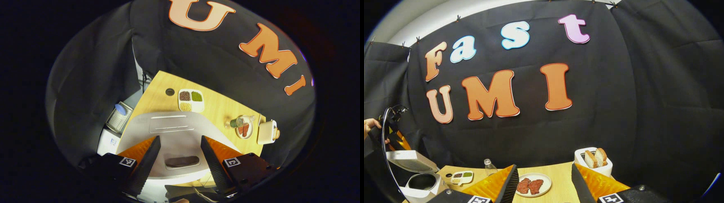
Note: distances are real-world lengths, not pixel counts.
Straight-line distance, the point at (518, 61) to the point at (607, 40)?

The actual distance between the point at (518, 61) and the point at (607, 40) is close to 633 mm.

Depth to the point at (518, 61), please.

The point at (518, 61) is at a depth of 754 mm.

Estimate how far the point at (474, 115) lies from the point at (622, 139) in the physical scene.

The vector from the point at (622, 139) to the point at (474, 115) has a length of 1041 mm.

Tell me the distance from the camera to the point at (474, 115).

The camera is separated from the point at (474, 115) by 777 mm.

I'd like the distance from the camera to the point at (542, 140).

The scene depth at the point at (542, 140) is 792 mm.

Tell me the distance between the point at (467, 30) and the point at (446, 38).

The point at (467, 30) and the point at (446, 38) sit about 216 mm from each other.

What's the range from the camera to the point at (607, 40)?

Measured from the camera, the point at (607, 40) is 757 mm away.

